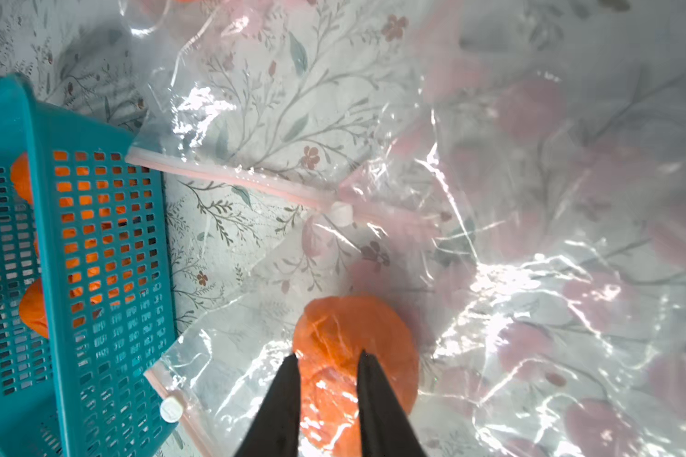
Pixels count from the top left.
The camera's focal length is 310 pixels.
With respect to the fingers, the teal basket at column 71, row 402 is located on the left.
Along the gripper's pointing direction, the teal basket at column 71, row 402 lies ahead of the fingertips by three inches.
